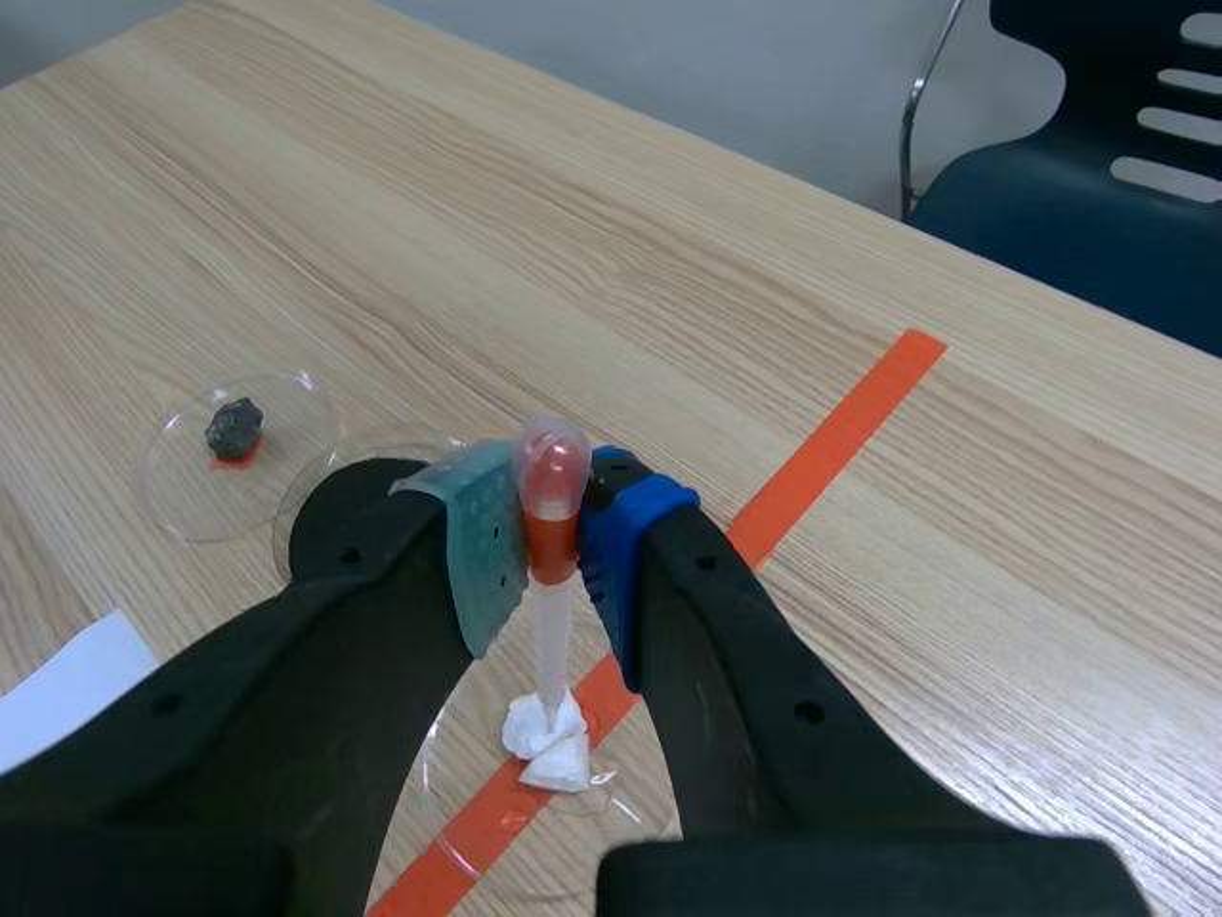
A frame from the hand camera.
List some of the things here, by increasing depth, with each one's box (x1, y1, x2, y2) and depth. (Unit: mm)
clear petri dish: [411, 602, 678, 900], 242 mm
white paper: [519, 732, 590, 793], 244 mm
crumpled white tissue: [502, 688, 590, 793], 245 mm
white paper: [502, 688, 586, 760], 251 mm
white paper: [0, 611, 158, 774], 291 mm
dark gray rock: [206, 397, 263, 462], 332 mm
clear petri dish: [134, 373, 340, 543], 336 mm
clear petri dish: [271, 420, 464, 583], 339 mm
dark blue chair: [901, 0, 1222, 355], 802 mm

